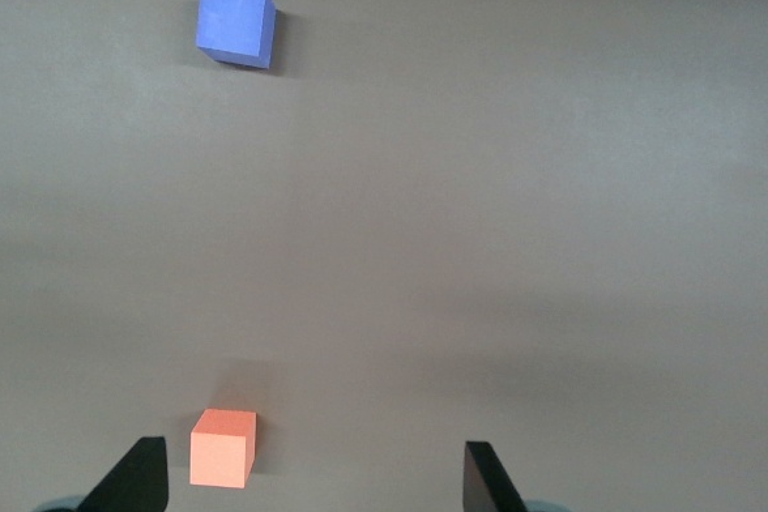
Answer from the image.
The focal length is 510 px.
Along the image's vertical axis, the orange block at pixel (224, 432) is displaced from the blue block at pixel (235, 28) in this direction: down.
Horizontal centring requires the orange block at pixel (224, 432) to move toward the right.
